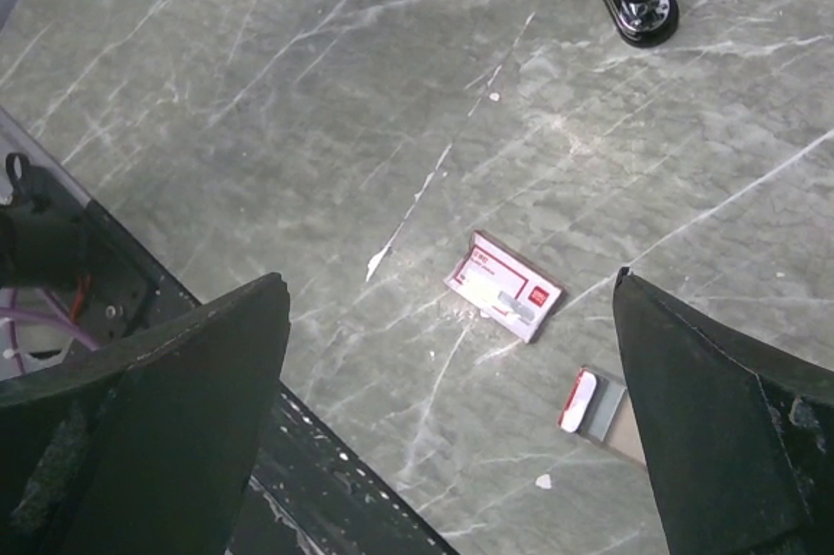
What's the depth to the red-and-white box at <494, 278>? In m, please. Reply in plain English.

The camera is separated from the red-and-white box at <494, 278> by 0.352 m.

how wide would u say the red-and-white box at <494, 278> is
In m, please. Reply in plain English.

The red-and-white box at <494, 278> has a width of 0.039 m.

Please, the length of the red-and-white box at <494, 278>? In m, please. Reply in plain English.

Judging from the image, the red-and-white box at <494, 278> is about 0.061 m long.

